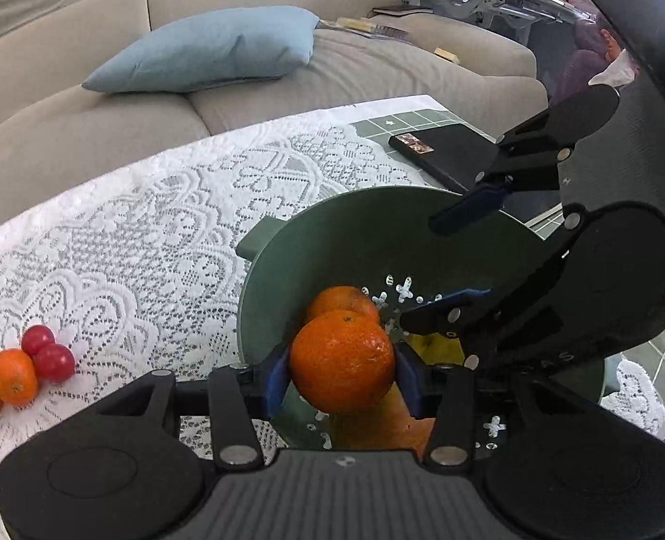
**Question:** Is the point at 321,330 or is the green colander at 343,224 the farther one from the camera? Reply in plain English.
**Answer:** Probably the green colander at 343,224.

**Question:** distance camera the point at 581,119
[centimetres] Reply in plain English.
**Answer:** It's 12.3 centimetres away.

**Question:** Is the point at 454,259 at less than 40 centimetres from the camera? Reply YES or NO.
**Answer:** YES

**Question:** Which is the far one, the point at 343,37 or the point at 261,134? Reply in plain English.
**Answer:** The point at 343,37 is the more distant one.

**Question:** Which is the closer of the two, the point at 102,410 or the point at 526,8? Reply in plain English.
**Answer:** The point at 102,410 is in front.

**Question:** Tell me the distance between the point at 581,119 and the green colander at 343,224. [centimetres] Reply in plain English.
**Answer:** Straight line: 15.5 centimetres.

